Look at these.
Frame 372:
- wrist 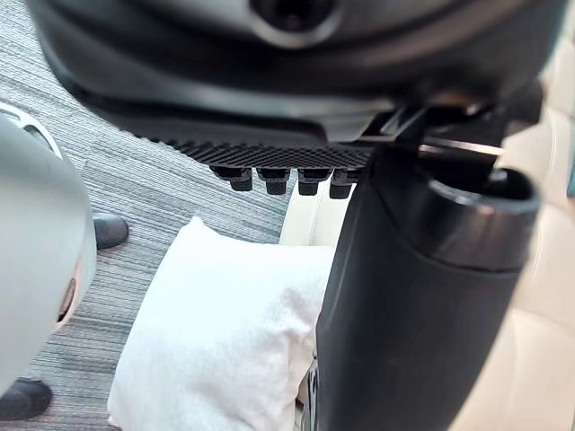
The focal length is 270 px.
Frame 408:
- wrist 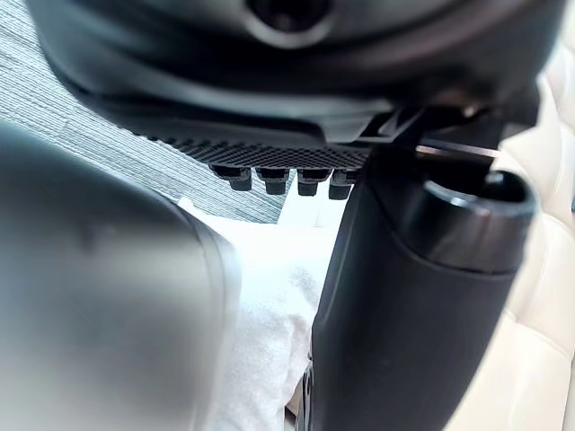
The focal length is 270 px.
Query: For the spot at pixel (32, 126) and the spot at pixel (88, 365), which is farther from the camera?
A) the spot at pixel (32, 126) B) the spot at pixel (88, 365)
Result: A) the spot at pixel (32, 126)
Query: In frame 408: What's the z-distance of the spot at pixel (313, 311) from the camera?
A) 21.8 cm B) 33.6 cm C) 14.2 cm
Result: A) 21.8 cm
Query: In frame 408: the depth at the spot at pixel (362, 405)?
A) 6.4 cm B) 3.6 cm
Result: A) 6.4 cm
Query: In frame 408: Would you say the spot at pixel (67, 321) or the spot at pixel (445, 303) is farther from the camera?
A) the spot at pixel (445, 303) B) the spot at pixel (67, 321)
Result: B) the spot at pixel (67, 321)
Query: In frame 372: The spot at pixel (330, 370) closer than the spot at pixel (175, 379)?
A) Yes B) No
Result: A) Yes
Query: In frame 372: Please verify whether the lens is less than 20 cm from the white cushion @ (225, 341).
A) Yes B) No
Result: B) No
